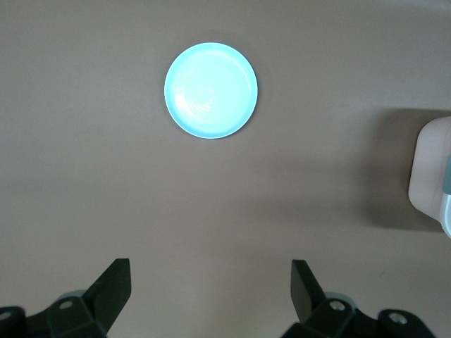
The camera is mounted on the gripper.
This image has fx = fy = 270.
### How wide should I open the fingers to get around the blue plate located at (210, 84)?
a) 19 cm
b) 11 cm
a)

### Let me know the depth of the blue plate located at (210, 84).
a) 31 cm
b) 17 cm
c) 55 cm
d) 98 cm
c)

